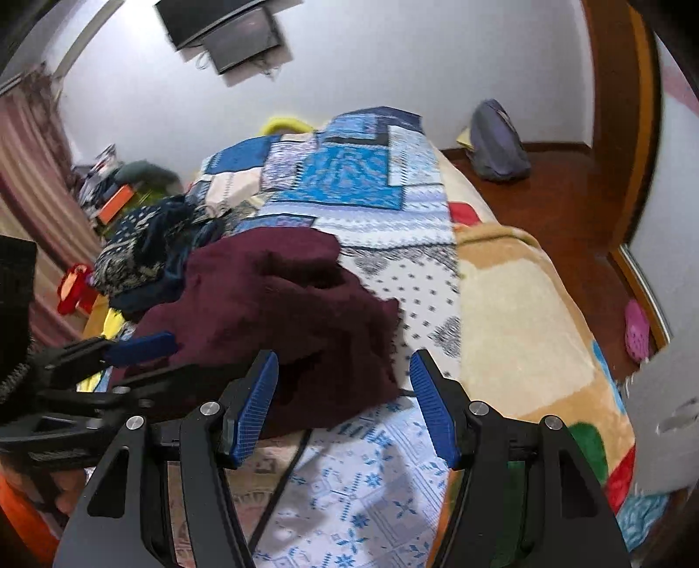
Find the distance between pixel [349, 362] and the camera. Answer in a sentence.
That's 20 cm.

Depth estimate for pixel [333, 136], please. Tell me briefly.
Close to 61 cm.

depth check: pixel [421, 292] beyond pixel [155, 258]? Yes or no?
no

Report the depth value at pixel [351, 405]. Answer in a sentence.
Pixel [351, 405] sits about 21 cm away.

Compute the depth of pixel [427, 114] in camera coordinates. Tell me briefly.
Somewhere near 122 cm.

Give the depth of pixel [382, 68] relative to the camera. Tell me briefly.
Around 103 cm.

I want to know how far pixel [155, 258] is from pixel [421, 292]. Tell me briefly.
roughly 42 cm

